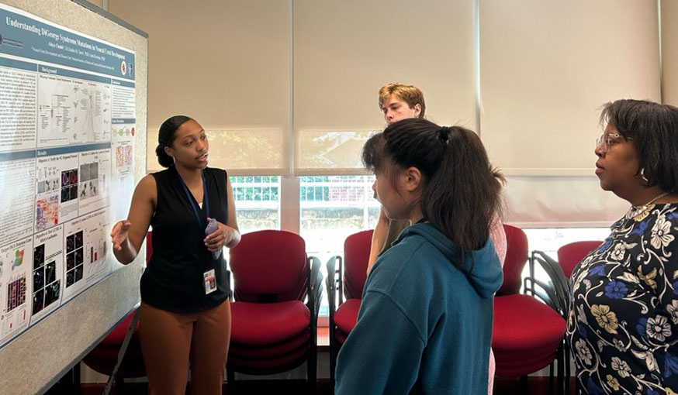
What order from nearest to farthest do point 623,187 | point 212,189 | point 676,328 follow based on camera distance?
1. point 676,328
2. point 623,187
3. point 212,189

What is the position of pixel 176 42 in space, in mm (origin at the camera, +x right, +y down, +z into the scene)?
(-1079, -1033, 2971)

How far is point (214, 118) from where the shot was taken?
2.99m

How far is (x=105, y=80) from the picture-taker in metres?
1.65

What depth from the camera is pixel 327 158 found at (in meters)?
3.02

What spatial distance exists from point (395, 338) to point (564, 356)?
2.24 m

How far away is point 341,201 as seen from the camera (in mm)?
3143

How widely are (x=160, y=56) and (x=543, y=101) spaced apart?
2606 mm

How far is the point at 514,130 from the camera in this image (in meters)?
3.07

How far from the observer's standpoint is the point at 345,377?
0.82m

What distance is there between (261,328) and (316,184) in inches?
43.6

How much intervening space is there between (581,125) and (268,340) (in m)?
2.50

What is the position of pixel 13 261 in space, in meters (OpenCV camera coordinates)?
(-0.85, 0.17, 1.16)

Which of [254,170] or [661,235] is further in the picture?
[254,170]

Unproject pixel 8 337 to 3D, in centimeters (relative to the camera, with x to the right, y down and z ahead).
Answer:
(-85, 36, 115)

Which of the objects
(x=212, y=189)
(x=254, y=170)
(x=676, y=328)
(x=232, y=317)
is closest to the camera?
(x=676, y=328)

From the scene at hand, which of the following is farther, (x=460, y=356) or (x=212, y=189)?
(x=212, y=189)

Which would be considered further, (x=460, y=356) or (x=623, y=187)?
(x=623, y=187)

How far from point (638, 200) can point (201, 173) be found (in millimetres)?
1643

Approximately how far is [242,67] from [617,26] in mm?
2578

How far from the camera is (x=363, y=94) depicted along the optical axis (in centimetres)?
302

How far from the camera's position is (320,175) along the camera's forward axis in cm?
304

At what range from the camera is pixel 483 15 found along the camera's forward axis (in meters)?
3.04
